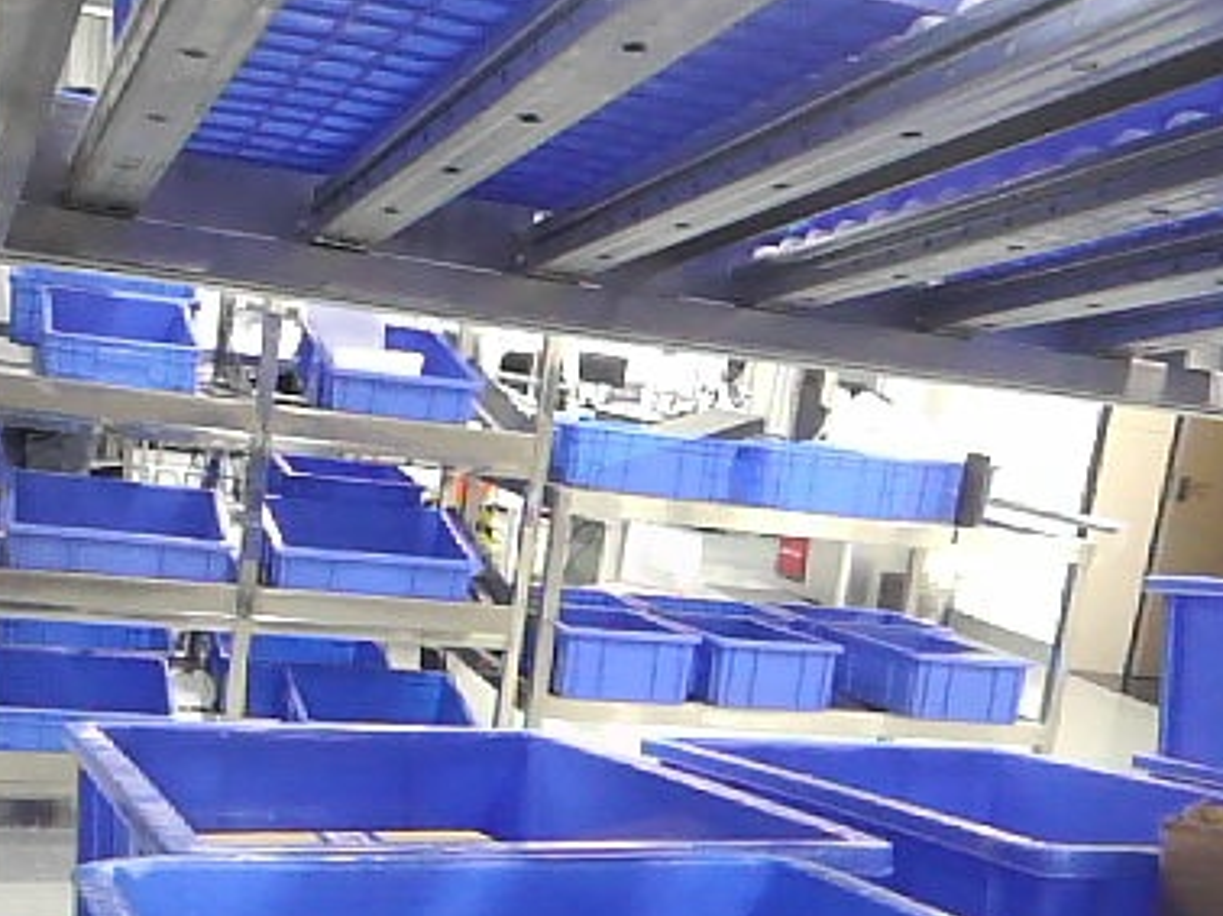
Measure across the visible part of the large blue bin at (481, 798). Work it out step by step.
Physical size ≈ 37.8 cm
Edge pixels: (81, 790), (773, 804)
Size in the image = √((773 - 81)² + (804 - 790)²) = 692 px
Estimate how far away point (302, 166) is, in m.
0.94
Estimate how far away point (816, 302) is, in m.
1.08
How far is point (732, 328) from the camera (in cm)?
113.7
